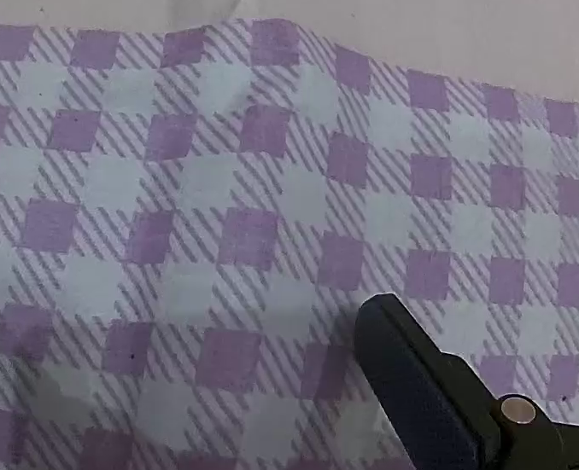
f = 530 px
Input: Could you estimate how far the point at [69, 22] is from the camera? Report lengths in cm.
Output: The camera is 13.0 centimetres from the point at [69, 22].
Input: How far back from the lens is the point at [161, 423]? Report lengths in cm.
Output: Depth: 10.5 centimetres.
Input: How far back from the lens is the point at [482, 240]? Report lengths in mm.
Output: Its depth is about 139 millimetres.
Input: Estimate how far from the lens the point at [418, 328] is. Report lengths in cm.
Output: 10.1 centimetres from the camera.
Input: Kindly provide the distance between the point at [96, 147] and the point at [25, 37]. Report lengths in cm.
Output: Around 4.2 centimetres.
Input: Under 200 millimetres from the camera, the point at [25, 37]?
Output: yes
